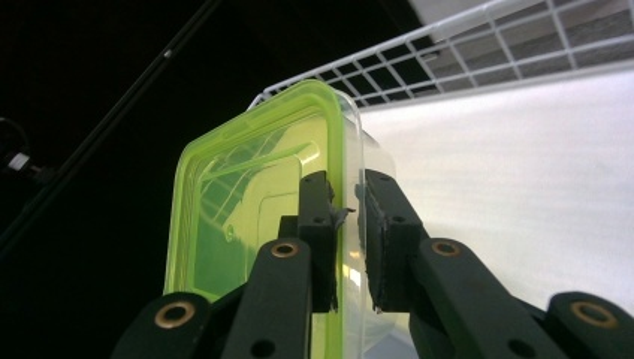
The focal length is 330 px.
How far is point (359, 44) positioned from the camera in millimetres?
1502

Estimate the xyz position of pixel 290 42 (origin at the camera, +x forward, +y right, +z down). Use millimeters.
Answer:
(1316, -104, -553)

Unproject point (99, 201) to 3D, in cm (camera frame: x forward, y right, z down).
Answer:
(100.8, -67.7, 6.9)

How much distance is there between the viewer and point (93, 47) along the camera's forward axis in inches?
38.12

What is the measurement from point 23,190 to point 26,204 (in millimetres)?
39

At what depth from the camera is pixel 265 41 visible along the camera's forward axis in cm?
126.4

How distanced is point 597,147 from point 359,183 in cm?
10.8

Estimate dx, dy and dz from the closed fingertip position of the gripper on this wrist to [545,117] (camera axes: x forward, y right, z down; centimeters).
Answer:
(4.9, 10.5, -3.7)

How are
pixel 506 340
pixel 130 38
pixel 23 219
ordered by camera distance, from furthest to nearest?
pixel 130 38
pixel 23 219
pixel 506 340

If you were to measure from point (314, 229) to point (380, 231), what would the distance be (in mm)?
16

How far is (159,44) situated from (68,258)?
2.396ft

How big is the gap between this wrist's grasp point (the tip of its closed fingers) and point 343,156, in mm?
16

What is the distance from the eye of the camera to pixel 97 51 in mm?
975

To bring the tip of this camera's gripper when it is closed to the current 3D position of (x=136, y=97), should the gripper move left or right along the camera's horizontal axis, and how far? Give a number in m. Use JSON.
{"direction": "left", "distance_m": 0.583}

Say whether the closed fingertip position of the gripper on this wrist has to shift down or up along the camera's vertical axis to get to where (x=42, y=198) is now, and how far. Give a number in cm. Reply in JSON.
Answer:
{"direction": "down", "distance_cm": 4.8}

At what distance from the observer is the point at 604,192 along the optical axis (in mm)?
127

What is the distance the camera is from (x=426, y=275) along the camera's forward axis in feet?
0.215

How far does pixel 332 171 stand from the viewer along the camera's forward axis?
11.8 cm

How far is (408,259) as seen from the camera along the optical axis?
0.076 m

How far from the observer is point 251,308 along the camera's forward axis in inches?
2.17

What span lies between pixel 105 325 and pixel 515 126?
1.291m

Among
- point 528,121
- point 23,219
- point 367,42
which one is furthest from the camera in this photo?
point 367,42

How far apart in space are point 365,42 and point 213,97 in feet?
2.538

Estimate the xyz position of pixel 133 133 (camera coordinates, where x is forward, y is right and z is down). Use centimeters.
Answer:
(104.3, -58.9, -14.6)

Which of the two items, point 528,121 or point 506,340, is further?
point 528,121

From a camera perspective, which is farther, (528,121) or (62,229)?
(62,229)

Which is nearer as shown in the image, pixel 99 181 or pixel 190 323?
pixel 190 323
